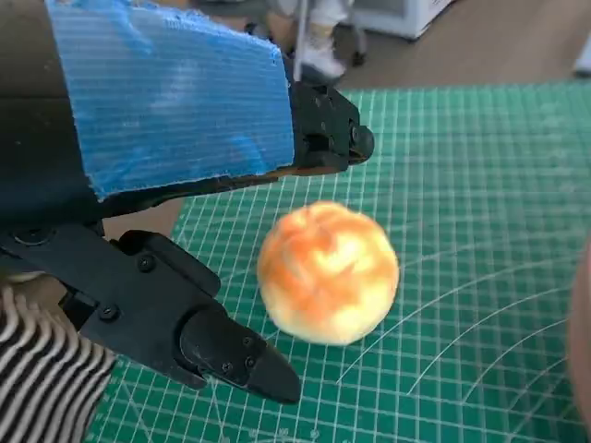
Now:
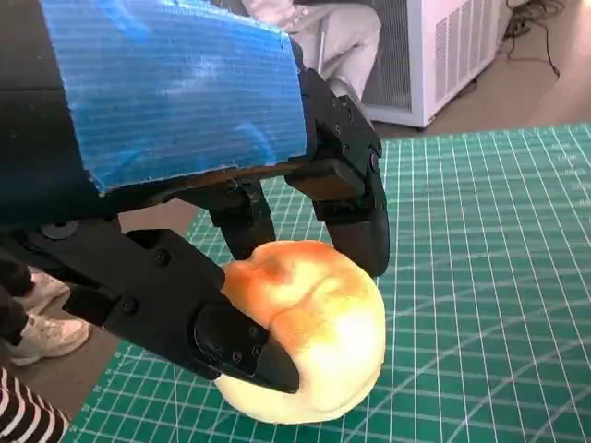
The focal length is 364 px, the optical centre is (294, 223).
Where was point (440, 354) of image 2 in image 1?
[424, 308]
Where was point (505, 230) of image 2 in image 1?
[488, 195]
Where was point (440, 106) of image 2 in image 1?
[435, 14]
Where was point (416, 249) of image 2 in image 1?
[408, 209]
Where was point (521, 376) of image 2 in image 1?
[486, 325]
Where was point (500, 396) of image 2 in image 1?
[469, 342]
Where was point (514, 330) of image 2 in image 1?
[486, 288]
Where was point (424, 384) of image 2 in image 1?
[409, 332]
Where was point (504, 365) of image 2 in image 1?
[474, 317]
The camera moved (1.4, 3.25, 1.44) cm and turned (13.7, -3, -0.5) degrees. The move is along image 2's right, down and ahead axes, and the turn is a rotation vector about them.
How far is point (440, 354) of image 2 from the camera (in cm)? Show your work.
Match in image 1: (424, 308)
Lens distortion: small
With the camera's turn undone = (424, 308) rotated by (-13.7, 3, 0.5) degrees = (458, 412)
Disparity in y = 412 − 354 = 58 px
Pixels from centre = 412 − 223 = 189 px
Depth = (focal length × move down − pixels from centre × move ahead) / disparity = (364 × 3.25 − 189 × 1.44) / 58 = (1183 − 272.16) / 58 = 910.84 / 58 = 15.7 cm
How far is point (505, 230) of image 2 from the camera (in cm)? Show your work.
Match in image 1: (488, 195)
Lens distortion: small
With the camera's turn undone = (488, 195) rotated by (-13.7, 3, 0.5) degrees = (515, 285)
Disparity in y = 285 − 230 = 55 px
Pixels from centre = 285 − 223 = 62 px
Depth = (focal length × move down − pixels from centre × move ahead) / disparity = (364 × 3.25 − 62 × 1.44) / 55 = (1183 − 89.28) / 55 = 1093.72 / 55 = 19.9 cm
